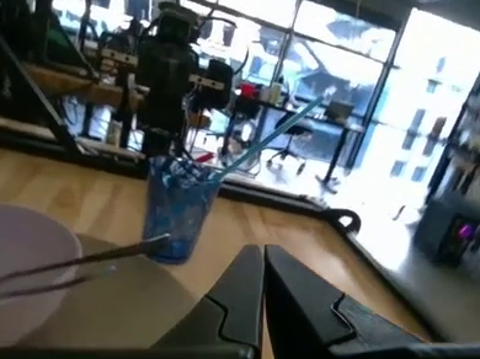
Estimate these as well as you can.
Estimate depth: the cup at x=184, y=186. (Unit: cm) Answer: 43.9 centimetres.
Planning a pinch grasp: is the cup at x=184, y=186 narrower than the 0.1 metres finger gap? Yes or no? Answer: Yes.
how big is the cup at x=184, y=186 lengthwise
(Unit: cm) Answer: 12.9 centimetres.
